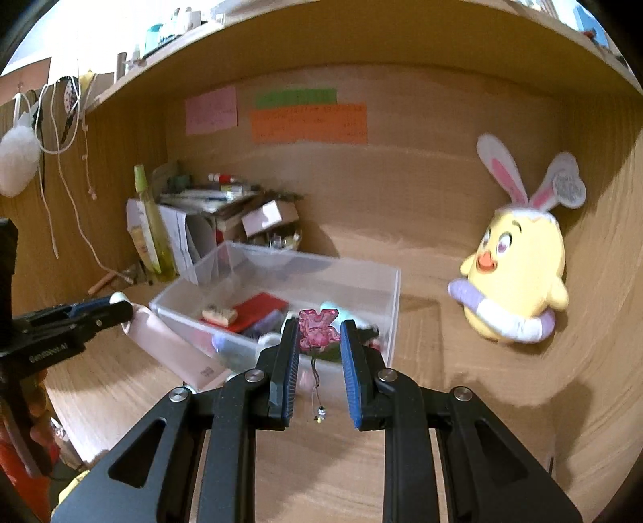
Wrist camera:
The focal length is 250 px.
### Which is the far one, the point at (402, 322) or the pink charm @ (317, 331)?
The point at (402, 322)

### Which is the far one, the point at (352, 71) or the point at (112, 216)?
The point at (112, 216)

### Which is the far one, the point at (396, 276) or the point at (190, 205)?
The point at (190, 205)

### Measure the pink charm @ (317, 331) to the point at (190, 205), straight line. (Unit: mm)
Approximately 329 mm

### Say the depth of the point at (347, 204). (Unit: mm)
Approximately 401 mm

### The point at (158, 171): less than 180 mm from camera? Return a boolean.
False

